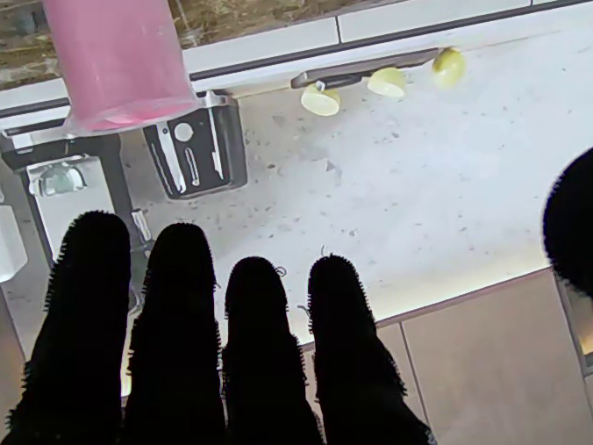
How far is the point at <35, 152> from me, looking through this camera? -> About 53.8 cm
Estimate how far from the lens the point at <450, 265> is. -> About 61.5 cm
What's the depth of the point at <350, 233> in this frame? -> About 59.1 cm
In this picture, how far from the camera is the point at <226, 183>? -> About 55.7 cm
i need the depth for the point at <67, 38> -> About 21.7 cm
